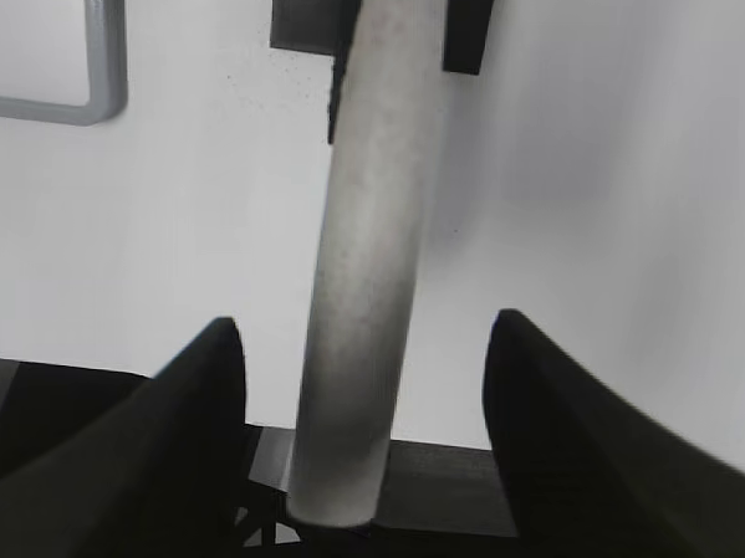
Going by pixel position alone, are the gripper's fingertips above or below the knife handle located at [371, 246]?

Below.

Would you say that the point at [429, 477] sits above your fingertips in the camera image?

No.

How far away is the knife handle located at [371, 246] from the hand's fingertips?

Approximately 0.030 meters.

